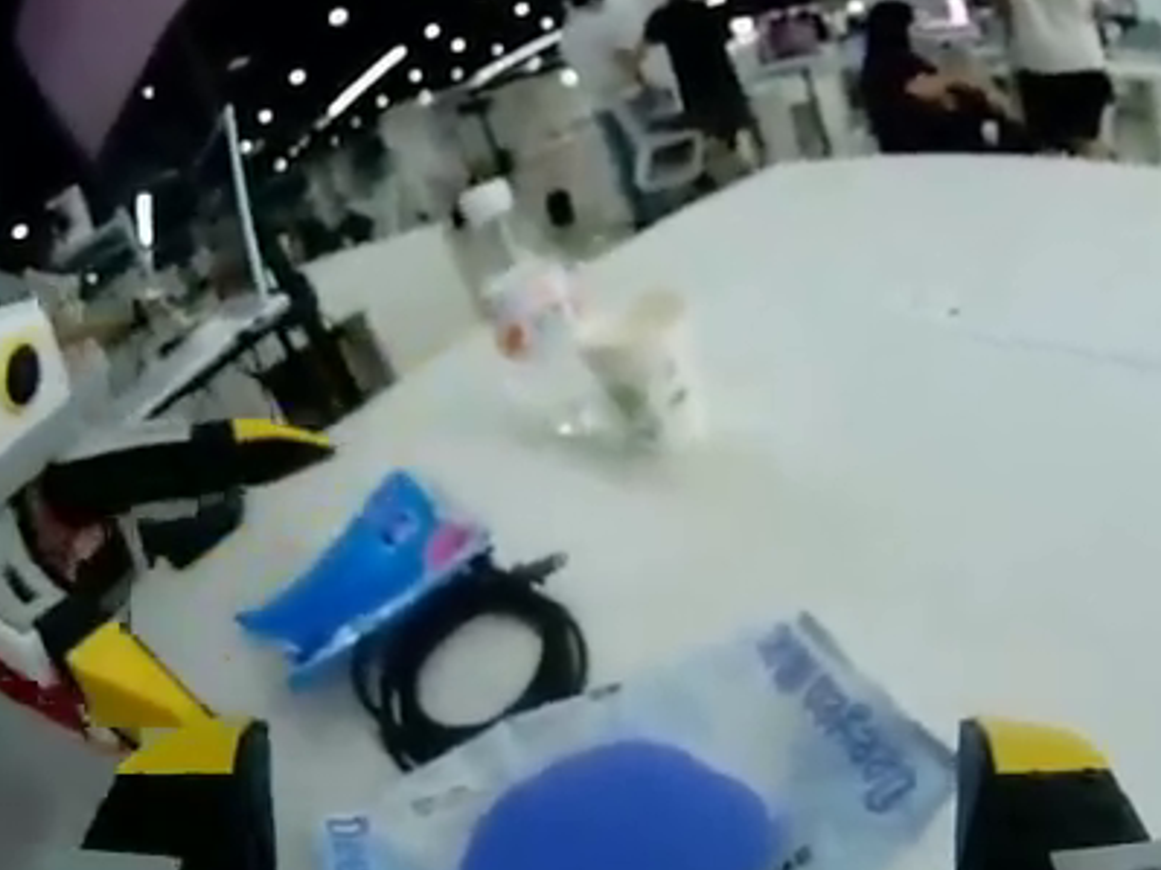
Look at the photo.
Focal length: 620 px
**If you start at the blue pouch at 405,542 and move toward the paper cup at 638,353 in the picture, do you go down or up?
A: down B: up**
B

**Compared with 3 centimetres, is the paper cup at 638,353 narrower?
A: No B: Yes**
A

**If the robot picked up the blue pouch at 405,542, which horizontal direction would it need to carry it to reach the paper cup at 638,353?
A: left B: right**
B

